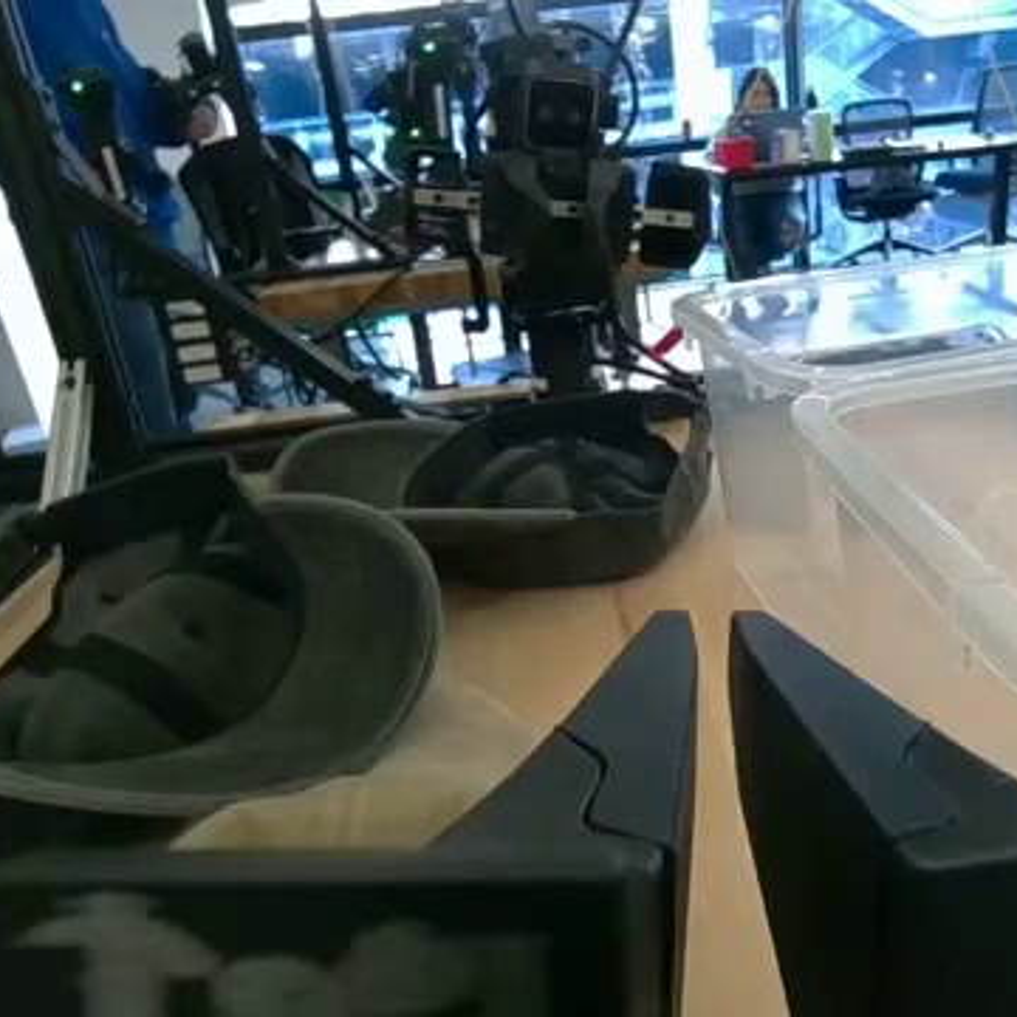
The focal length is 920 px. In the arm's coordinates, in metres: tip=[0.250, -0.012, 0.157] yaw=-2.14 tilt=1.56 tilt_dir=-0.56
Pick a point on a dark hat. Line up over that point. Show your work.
Dark hat: at (546, 495)
Going straight down, the gripper lands at: (746, 839)
Offset right in the picture ≈ -0.079 m
Offset up in the picture ≈ 0.387 m
Picture right, in the arm's axes = (cos(yaw), sin(yaw)) = (cos(-2.14), sin(-2.14)) = (-0.539, -0.842)
Picture up, in the arm's axes = (-sin(yaw), cos(yaw)) = (0.842, -0.539)
Move = offset right × picture right + offset up × picture up = -0.079 × (-0.539, -0.842) + 0.387 × (0.842, -0.539) = (0.368, -0.142) m
Target = tip + move = (0.250, -0.012) + (0.368, -0.142) = (0.618, -0.154) m
Distance to move = √(0.368² + (-0.142)²) = 0.394 m
Lined up before moving (within 0.02 m)? 0.394 ≥ 0.02, so no
